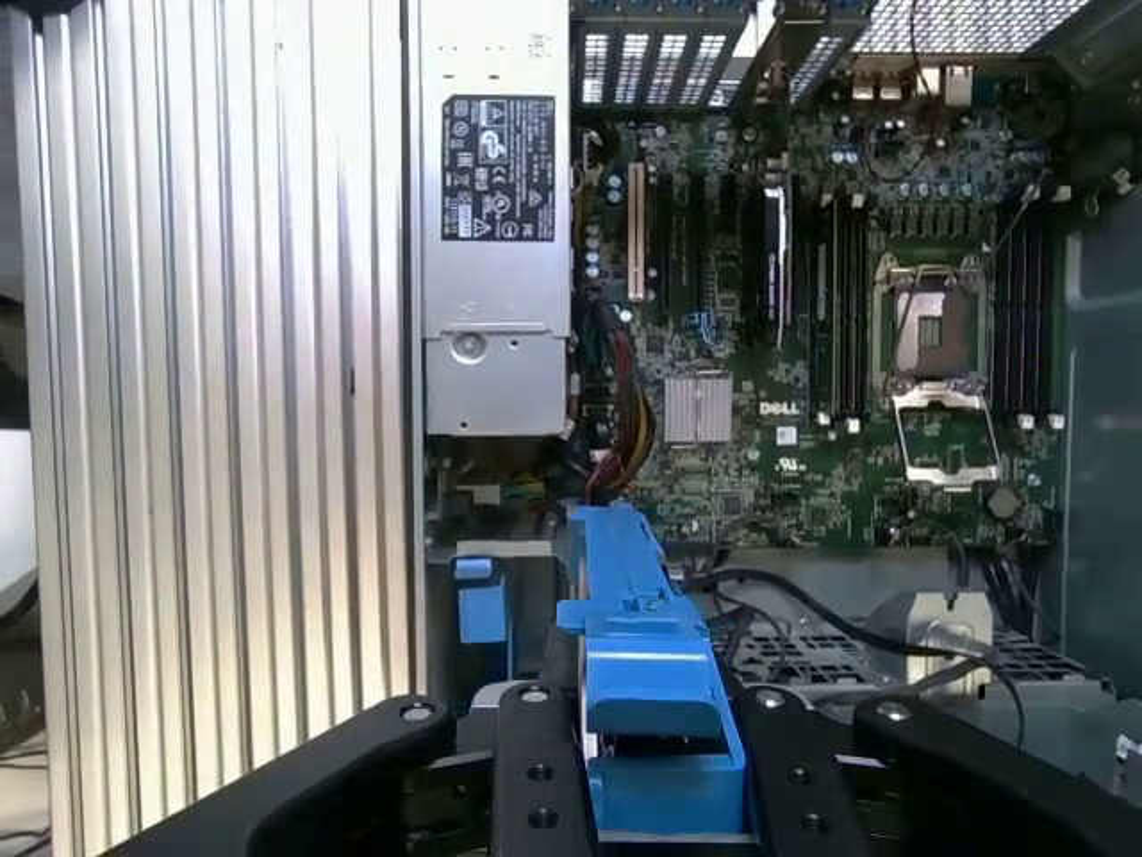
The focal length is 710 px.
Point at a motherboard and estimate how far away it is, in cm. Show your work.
Location: (941, 290)
Opposite edges: (818, 110), (826, 545)
Size in the image = sqrt((826 - 818)^2 + (545 - 110)^2) = 435 px
Real size ≈ 29.1 cm
Distance = focal length * real size / size in the image = 710 * 29.1 / 435 = 47.5 cm
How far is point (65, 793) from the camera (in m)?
0.487
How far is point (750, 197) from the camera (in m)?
0.461
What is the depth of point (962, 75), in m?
0.432
